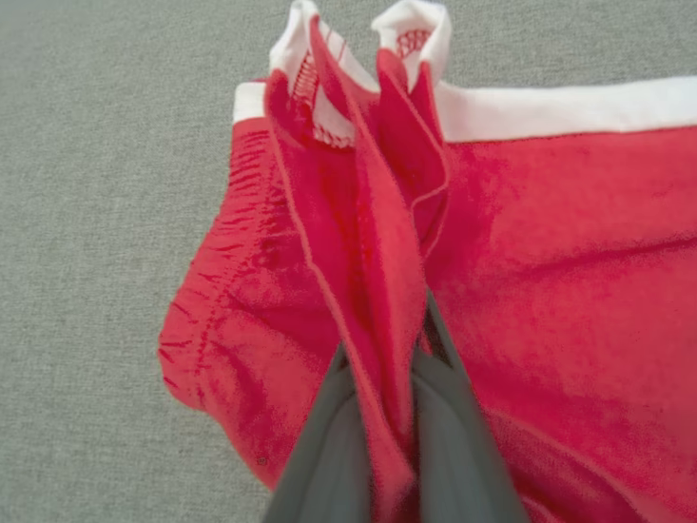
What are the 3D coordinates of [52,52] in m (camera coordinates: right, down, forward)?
(-0.182, -0.129, 0.294)

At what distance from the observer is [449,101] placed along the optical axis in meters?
0.182

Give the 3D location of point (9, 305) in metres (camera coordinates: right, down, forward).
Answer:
(-0.161, 0.021, 0.229)

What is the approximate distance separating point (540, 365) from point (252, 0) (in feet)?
0.774

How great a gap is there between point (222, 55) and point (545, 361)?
0.696 feet

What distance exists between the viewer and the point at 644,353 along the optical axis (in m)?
0.135

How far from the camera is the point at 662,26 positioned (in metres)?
0.179

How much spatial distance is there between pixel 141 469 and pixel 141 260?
0.282 ft

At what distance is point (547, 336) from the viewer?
143 millimetres

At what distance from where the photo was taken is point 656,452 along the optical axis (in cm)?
12.2

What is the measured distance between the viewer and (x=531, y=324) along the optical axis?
0.479 ft

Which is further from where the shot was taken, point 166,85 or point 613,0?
point 166,85

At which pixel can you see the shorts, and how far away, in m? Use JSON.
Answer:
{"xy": [624, 298], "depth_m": 0.141}

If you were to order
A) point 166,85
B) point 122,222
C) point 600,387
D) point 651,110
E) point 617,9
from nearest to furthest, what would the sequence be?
point 600,387 → point 651,110 → point 617,9 → point 122,222 → point 166,85

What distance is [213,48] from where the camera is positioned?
0.248 metres

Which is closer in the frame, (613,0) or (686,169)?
(686,169)

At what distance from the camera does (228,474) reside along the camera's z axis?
17.2 centimetres

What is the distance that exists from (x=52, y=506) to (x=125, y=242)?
11.1cm
